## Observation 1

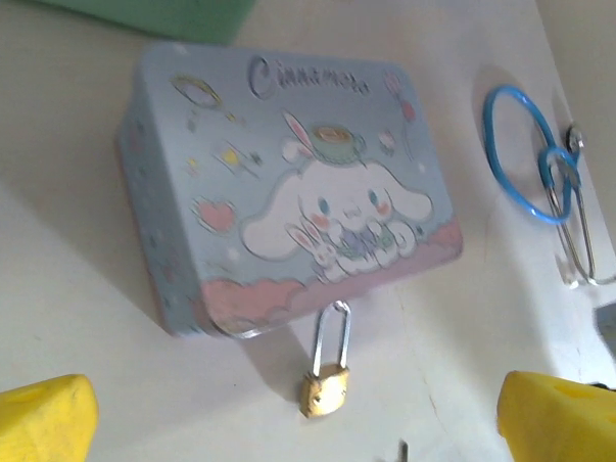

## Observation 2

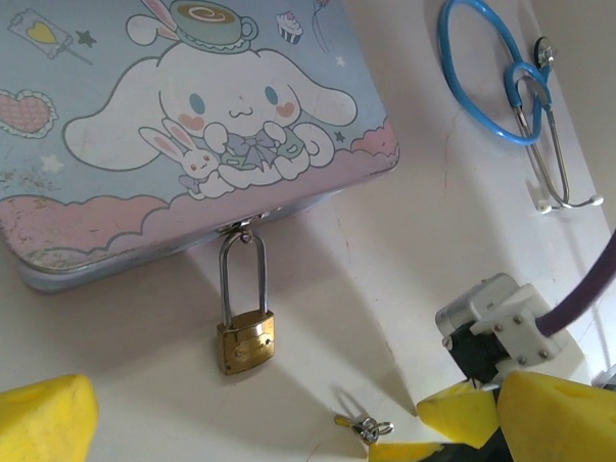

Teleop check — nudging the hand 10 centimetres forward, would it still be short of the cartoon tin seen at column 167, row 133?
No
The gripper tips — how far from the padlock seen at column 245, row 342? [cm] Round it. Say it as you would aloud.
Eleven centimetres
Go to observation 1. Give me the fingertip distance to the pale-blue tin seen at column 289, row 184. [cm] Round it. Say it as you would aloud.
Eleven centimetres
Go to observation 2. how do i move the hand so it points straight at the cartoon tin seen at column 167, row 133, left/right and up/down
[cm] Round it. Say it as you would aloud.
Left by five centimetres / up by five centimetres
